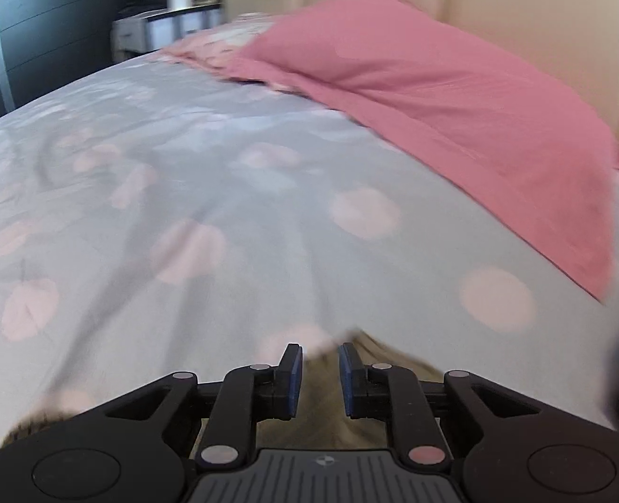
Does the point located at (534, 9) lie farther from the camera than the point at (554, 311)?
Yes.
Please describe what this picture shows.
The picture shows a bed with a spotted sheet and a pink pillow, viewed from above a black robotic gripper with a brownish item near its jaws.
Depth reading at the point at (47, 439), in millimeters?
Around 52 mm.
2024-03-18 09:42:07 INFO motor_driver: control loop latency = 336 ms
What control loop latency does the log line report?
The log line reports a control loop latency of 336 ms.
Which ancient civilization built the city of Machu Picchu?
The Inca civilization
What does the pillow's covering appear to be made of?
It appears to be made of fabric.
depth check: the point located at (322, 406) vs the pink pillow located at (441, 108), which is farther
The pink pillow.
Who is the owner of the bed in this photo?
The photo does not indicate who owns the bed.
